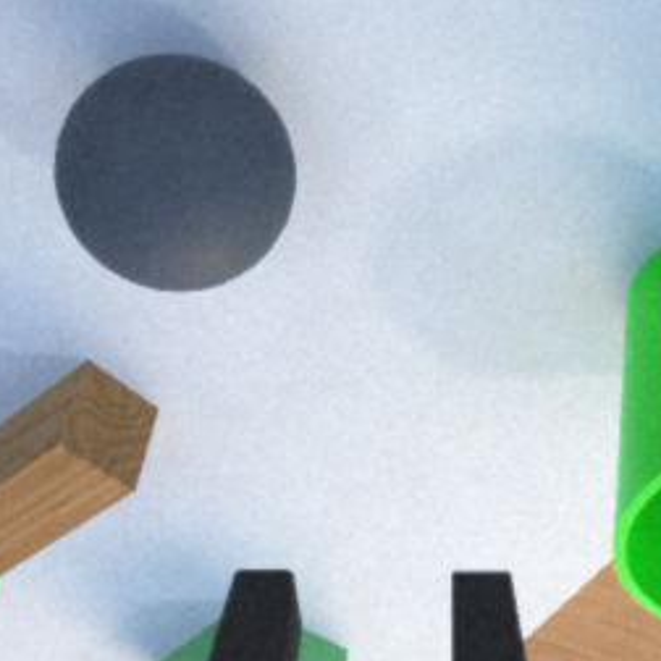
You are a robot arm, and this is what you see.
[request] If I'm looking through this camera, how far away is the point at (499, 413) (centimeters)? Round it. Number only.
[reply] 36
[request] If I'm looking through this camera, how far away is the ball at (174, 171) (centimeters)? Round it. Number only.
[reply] 24
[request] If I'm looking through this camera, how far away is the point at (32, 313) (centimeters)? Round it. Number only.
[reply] 35
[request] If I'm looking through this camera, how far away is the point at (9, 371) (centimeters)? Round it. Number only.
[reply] 36
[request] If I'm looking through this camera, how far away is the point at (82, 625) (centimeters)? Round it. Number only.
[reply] 46
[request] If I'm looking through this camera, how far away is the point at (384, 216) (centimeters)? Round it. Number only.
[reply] 31
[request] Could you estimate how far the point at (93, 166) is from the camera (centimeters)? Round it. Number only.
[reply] 25
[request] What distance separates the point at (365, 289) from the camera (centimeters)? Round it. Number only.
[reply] 33
